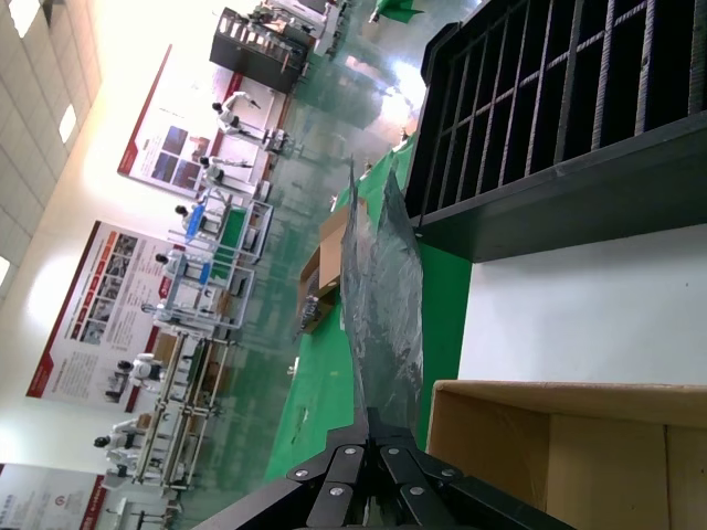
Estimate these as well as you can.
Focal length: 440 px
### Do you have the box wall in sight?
Yes

